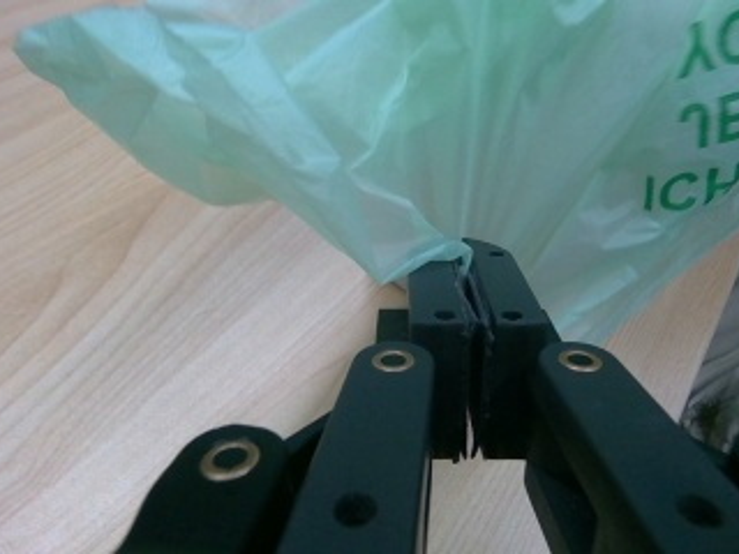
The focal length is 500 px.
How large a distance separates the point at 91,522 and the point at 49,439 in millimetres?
37

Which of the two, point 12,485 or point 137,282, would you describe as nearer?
point 12,485

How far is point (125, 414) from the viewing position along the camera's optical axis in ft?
0.65

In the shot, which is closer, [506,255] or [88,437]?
[506,255]

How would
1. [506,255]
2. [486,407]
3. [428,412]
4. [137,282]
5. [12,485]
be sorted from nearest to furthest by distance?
[428,412]
[486,407]
[506,255]
[12,485]
[137,282]

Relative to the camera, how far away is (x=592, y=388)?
0.07 m

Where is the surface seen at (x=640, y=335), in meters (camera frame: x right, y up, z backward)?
(0.122, -0.027, -0.215)

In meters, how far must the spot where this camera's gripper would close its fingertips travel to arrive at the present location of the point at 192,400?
0.13

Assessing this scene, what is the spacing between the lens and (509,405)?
0.09 metres

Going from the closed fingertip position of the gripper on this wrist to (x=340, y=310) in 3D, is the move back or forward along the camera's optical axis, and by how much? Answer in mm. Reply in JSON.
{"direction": "forward", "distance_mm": 114}

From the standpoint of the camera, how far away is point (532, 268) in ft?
0.49

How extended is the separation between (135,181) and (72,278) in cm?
6.4

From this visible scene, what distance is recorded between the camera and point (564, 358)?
7.4 cm

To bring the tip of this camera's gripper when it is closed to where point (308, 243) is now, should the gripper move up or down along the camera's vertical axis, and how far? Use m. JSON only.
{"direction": "up", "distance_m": 0.024}

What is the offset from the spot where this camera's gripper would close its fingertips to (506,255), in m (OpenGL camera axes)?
(0.012, 0.013, -0.002)

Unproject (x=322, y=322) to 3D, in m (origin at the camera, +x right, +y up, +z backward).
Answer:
(-0.020, -0.020, -0.222)

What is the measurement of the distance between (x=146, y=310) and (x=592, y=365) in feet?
0.66

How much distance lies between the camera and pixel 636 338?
0.703ft

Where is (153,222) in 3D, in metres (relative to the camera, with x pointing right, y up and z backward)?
(-0.105, 0.027, -0.257)

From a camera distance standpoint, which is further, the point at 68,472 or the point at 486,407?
the point at 68,472

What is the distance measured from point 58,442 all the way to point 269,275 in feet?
0.33

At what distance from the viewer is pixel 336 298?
0.751 feet

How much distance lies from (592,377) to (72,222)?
0.853 ft

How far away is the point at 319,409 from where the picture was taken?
199 mm

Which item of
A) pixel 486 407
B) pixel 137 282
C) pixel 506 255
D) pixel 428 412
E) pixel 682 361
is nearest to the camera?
pixel 428 412

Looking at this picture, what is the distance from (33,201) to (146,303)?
9.3cm

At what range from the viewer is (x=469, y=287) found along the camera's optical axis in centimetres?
10.4
